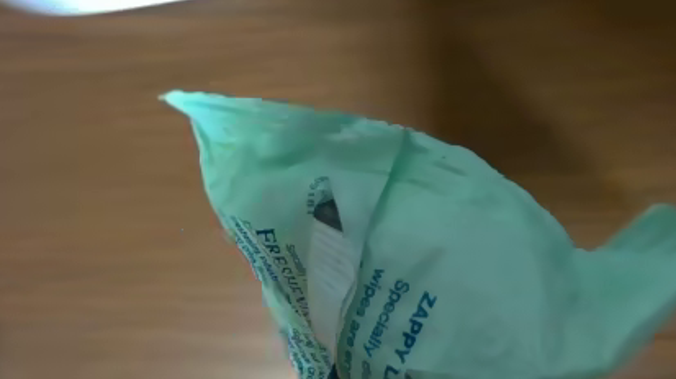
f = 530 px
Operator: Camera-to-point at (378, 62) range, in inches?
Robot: 8.1 inches
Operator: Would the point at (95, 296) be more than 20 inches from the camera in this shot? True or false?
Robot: False
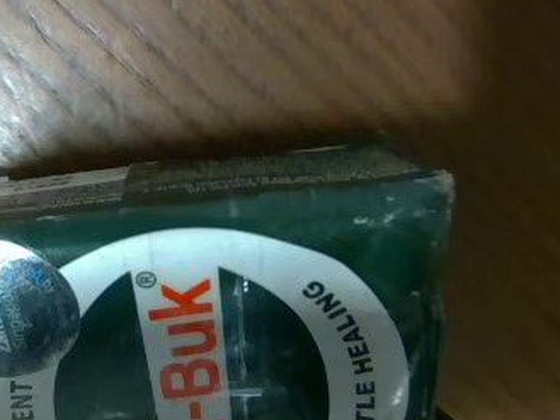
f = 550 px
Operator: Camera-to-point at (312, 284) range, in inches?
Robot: 2.6 inches
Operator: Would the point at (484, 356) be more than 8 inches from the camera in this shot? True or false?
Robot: False
